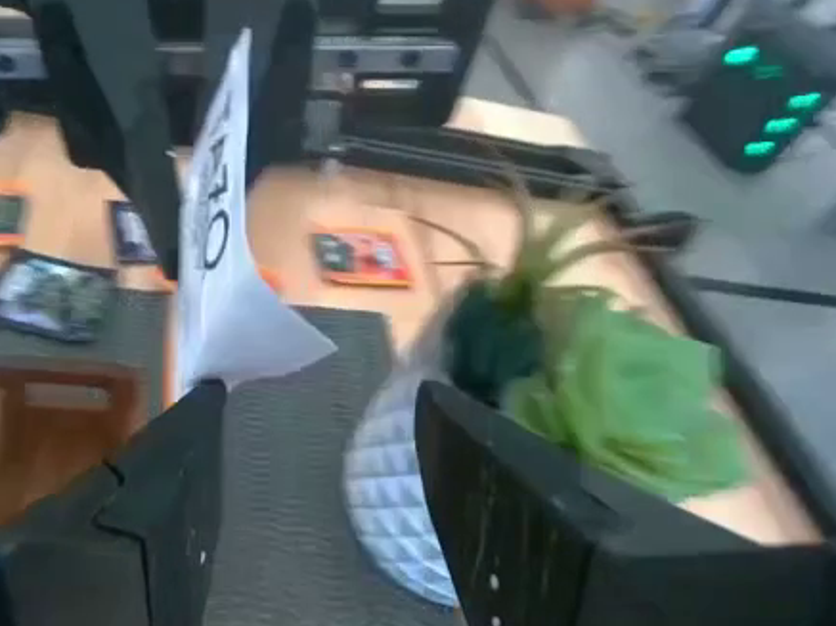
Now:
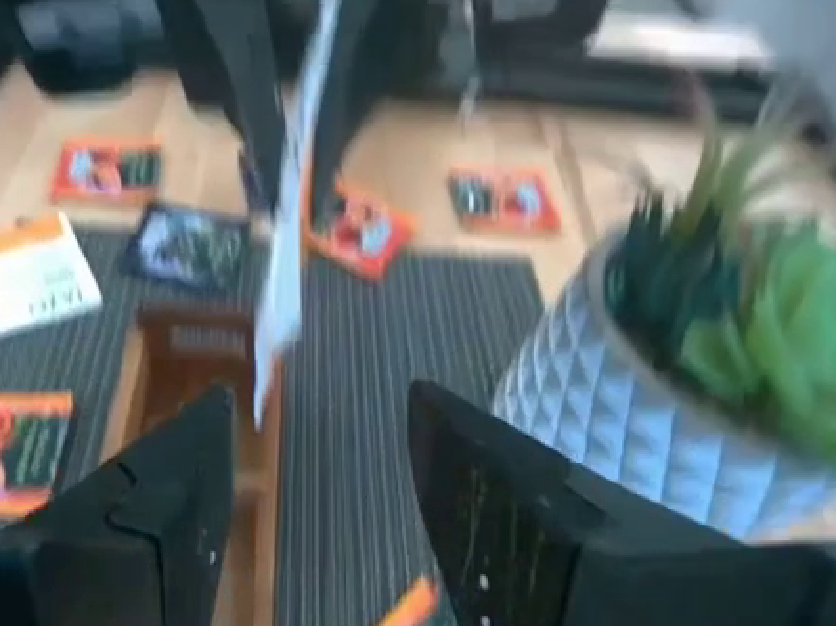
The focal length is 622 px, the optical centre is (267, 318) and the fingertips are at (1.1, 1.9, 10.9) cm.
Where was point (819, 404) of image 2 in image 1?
[613, 458]
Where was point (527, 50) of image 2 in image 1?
[385, 123]
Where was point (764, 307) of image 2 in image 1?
[568, 368]
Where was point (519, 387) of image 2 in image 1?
[370, 440]
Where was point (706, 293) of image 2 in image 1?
[521, 355]
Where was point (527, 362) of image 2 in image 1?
[377, 416]
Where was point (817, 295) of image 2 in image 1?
[608, 359]
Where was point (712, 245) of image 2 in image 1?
[526, 311]
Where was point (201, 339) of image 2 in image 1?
[60, 397]
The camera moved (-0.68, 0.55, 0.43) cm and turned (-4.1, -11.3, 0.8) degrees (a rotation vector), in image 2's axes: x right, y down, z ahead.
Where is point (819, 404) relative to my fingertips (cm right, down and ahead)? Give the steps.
Match in image 1: (613, 458)
Lens distortion: small, but the shift is too small to rely on once the turn is undone
Depth ≈ 19.8 cm
Right of the camera ≈ 17.8 cm
Down from the camera ≈ 2.8 cm
From the fingertips = (right, down, depth) - fingertips = (17.8, 2.8, 19.8) - (1.1, 1.9, 10.9) = (16.7, 0.9, 8.9) cm
Is that point where the fingertips would close? no
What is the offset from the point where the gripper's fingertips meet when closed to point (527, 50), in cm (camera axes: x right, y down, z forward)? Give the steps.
Match in image 1: (385, 123)
Lens distortion: small
Without the rotation = (385, 123) rotated by (4.1, 11.3, -0.8) degrees = (521, 56)
Shift in x = 521 - 527 = -6 px, too small to triangulate
Depth ≈ 20.3 cm
Right of the camera = (x - centre x) · depth / focal length = (527 - 267) · 20.3 / 622 = 8.5 cm
Down from the camera = (y - centre y) · depth / focal length = (50 - 318) · 20.3 / 622 = -8.7 cm
From the fingertips = (right, down, depth) - fingertips = (8.5, -8.7, 20.3) - (1.1, 1.9, 10.9) = (7.4, -10.6, 9.4) cm
Is that point where the fingertips would close? no
